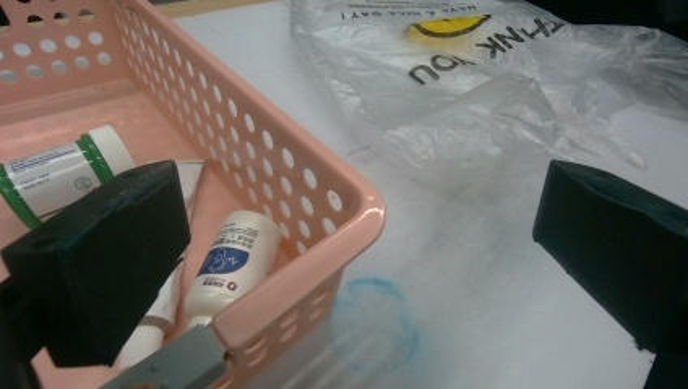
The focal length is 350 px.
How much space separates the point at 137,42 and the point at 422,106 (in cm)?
22.7

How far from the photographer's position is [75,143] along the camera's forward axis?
0.18 m

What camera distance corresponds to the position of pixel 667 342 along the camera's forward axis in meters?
0.06

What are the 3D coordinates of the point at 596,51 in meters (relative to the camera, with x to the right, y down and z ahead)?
(0.314, -0.180, 0.436)

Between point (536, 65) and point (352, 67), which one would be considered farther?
point (536, 65)

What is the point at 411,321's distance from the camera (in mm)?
177

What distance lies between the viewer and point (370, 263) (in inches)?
7.83

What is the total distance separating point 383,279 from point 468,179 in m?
0.11

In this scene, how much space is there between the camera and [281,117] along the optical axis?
144 mm

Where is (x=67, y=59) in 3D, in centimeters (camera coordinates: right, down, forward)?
(-20.2, -9.9, 25.5)

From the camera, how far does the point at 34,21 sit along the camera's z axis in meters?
0.24

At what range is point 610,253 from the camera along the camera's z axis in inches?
2.50

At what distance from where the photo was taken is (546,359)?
17.1 centimetres

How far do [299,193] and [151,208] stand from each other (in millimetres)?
84

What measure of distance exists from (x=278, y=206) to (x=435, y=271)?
0.10m

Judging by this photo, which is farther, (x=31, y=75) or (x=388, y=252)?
(x=31, y=75)

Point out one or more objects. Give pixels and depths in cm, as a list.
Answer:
- bare bench [489, 268]: 20.5 cm
- blue label [231, 265]: 15.1 cm
- basket [268, 154]: 16.0 cm

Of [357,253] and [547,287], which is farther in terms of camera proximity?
[547,287]
